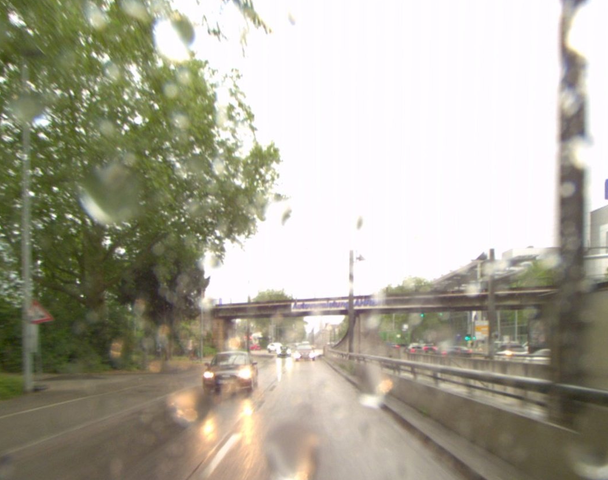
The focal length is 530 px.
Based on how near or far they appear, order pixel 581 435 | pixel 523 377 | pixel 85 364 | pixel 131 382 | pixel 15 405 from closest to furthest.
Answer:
pixel 581 435, pixel 15 405, pixel 131 382, pixel 523 377, pixel 85 364

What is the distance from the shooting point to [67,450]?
8456mm

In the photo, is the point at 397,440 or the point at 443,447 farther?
the point at 397,440

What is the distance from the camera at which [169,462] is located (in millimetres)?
7207

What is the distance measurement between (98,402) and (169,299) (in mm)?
30659

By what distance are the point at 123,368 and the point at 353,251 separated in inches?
583

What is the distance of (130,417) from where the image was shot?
11913 mm

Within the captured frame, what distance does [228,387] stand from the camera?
17056mm

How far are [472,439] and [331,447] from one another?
7.80ft

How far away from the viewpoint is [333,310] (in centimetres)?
6099

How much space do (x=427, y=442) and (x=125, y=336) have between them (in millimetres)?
25838

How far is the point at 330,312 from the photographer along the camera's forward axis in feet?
217

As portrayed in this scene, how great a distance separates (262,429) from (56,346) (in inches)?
780

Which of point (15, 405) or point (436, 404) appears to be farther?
point (15, 405)

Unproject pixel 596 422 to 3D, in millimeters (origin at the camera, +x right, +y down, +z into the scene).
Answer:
(2253, 1394, 3853)

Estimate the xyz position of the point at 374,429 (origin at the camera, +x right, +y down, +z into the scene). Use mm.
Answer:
(1385, 3715, 9883)

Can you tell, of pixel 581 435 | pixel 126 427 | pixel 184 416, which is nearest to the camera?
pixel 581 435

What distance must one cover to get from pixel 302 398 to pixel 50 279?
27704 millimetres

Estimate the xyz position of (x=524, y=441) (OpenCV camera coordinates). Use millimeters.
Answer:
(2279, 2063, 5121)

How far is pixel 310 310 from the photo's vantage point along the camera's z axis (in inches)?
2334

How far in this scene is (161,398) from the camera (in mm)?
15551

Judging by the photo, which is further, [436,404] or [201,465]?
[436,404]

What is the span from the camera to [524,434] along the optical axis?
513 cm
